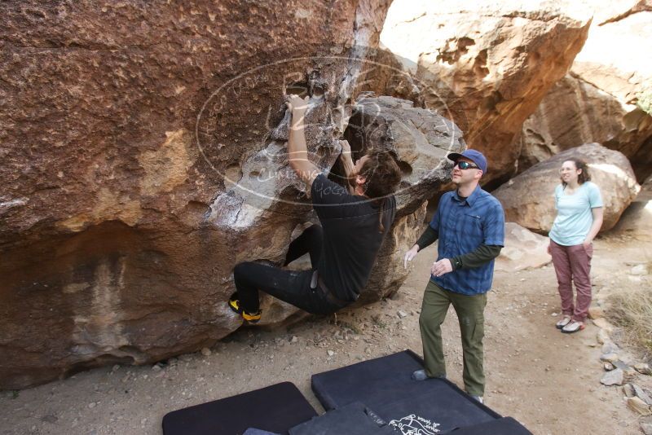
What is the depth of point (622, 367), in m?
3.656
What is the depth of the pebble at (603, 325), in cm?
426.2
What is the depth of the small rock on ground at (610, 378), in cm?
352.3
